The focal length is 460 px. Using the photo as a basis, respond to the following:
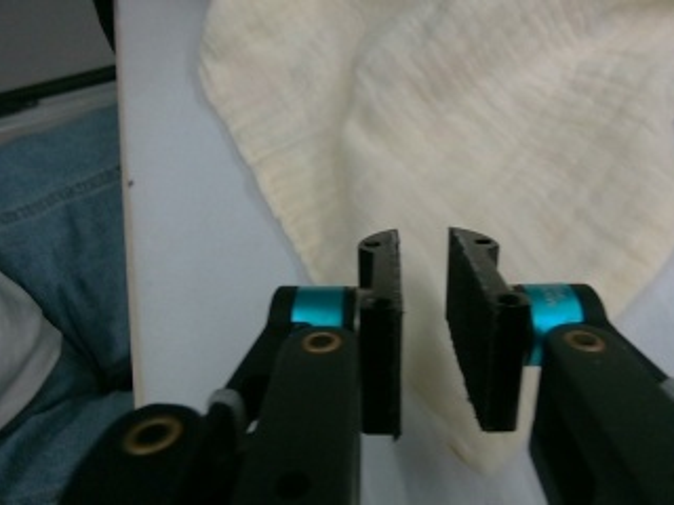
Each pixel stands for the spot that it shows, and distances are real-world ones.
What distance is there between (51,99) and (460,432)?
4.911 ft

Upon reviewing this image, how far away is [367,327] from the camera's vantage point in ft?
0.245

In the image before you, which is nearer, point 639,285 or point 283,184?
point 639,285

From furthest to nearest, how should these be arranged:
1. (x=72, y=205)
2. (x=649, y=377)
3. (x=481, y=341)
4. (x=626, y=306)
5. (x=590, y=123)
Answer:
(x=72, y=205) > (x=590, y=123) > (x=626, y=306) > (x=481, y=341) > (x=649, y=377)

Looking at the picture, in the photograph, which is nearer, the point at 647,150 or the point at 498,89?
the point at 647,150

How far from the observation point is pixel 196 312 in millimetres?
158

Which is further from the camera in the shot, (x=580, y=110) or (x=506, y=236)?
(x=580, y=110)

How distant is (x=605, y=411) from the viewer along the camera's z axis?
51 millimetres

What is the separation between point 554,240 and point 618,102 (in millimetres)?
74

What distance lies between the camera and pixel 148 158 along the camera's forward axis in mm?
205

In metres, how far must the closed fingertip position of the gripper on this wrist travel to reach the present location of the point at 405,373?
0.033

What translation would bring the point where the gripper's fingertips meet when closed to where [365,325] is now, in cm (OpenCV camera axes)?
(-1.4, 0.5, -3.7)

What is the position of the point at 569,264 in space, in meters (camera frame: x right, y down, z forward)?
(0.075, 0.004, 0.141)

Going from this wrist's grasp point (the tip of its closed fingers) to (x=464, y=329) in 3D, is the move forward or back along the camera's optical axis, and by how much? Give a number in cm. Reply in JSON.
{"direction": "back", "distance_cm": 2.3}

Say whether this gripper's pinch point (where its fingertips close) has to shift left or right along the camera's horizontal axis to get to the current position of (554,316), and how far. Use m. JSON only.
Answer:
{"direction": "right", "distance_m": 0.017}

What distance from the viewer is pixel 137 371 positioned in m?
0.150

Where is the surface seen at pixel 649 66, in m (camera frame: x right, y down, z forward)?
(0.126, -0.075, 0.173)

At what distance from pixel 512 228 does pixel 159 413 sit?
12.7 cm

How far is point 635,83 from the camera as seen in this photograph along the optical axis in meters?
0.172

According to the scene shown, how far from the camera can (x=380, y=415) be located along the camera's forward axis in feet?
0.259

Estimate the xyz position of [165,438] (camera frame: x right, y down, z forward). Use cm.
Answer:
(-2.0, 2.2, 5.6)

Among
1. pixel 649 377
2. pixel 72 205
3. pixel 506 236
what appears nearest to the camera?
pixel 649 377

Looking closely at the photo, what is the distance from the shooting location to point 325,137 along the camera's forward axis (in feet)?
0.629

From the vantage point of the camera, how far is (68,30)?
145.4 centimetres

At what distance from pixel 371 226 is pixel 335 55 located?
10.7 centimetres

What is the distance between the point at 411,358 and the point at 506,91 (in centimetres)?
12.7

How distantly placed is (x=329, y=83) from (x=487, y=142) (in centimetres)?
8.0
